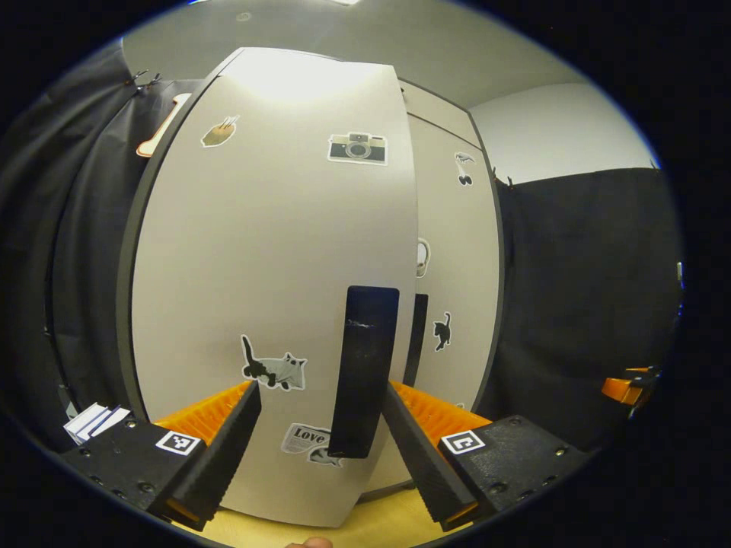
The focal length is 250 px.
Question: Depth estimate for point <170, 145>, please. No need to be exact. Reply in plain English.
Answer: The z-distance from the camera to point <170, 145> is 16 centimeters.

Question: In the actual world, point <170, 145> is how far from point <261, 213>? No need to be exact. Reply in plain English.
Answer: Measured in 3D, the distance from point <170, 145> to point <261, 213> is 16 centimeters.

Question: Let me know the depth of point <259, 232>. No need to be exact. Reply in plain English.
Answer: The distance between the lens and point <259, 232> is 17 centimeters.

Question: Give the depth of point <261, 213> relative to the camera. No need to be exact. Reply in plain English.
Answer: The z-distance from the camera to point <261, 213> is 17 centimeters.

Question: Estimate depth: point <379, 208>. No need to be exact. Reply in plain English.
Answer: Point <379, 208> appears at a camera distance of 18 centimeters.

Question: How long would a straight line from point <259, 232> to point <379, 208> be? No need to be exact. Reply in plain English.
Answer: A string stretched from point <259, 232> to point <379, 208> would measure 9 centimeters.

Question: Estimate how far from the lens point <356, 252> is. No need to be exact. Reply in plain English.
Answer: Measured from the camera, point <356, 252> is 17 centimeters away.

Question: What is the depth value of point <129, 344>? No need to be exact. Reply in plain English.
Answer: The camera is separated from point <129, 344> by 13 centimeters.

